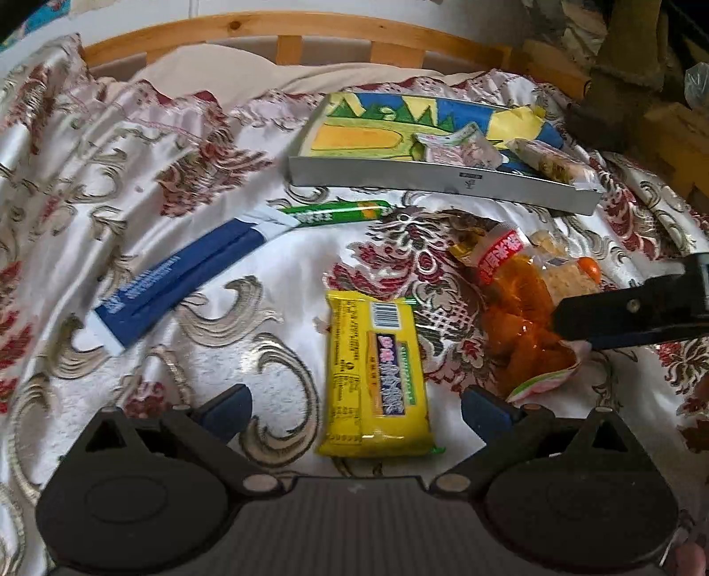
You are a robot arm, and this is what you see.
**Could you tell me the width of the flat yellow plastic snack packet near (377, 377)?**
It's about 5.2 cm across.

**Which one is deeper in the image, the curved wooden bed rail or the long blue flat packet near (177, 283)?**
That's the curved wooden bed rail.

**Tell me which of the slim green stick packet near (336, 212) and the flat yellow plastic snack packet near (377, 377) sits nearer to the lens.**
The flat yellow plastic snack packet is nearer.

